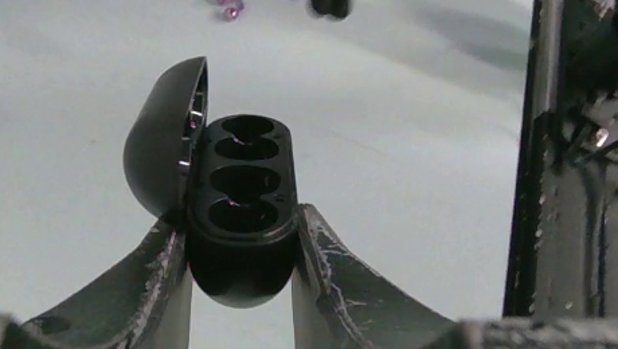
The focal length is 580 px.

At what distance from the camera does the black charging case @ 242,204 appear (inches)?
Around 4.9 in

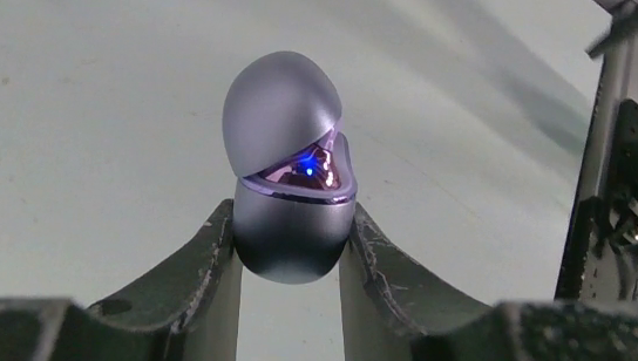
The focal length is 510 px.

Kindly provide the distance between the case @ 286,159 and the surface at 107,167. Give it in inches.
Around 10.4 in

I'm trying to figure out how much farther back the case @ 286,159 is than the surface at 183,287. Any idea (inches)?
Around 0.9 in

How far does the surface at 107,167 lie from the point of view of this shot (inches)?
Around 13.2 in

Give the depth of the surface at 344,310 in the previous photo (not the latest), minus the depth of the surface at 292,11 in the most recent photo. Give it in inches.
-14.7 in

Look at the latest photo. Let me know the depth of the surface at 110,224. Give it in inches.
Around 12.7 in

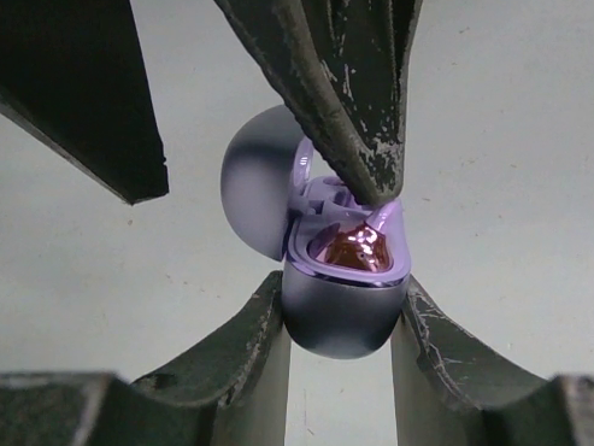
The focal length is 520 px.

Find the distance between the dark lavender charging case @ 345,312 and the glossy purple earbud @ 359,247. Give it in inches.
Around 0.5 in

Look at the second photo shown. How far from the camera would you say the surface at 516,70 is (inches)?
Around 22.1 in

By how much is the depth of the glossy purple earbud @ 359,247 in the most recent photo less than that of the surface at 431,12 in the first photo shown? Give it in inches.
18.9 in

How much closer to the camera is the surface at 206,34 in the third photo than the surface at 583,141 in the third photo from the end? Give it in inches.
4.6 in

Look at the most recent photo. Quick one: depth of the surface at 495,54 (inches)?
Around 13.9 in

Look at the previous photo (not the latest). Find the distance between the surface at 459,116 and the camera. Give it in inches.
Around 19.5 in

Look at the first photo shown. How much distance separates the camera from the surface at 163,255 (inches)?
Around 4.1 in

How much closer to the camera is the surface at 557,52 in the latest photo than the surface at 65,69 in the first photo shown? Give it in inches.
4.4 in

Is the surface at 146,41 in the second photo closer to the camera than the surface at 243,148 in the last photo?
No

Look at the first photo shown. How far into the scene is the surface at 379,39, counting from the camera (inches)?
Around 21.8 in

